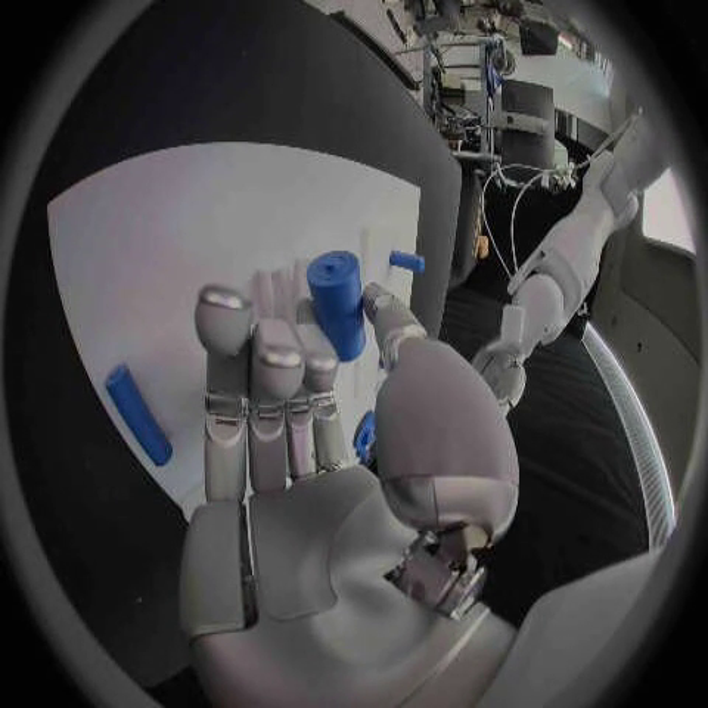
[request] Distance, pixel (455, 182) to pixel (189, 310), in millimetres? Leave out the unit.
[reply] 615
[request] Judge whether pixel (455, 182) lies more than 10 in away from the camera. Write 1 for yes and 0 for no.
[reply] 1
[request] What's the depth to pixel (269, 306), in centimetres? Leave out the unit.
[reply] 13.1
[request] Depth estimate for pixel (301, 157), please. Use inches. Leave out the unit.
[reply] 4.4
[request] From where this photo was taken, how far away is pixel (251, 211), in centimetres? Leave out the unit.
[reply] 10.1
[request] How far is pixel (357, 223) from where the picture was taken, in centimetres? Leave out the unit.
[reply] 17.5
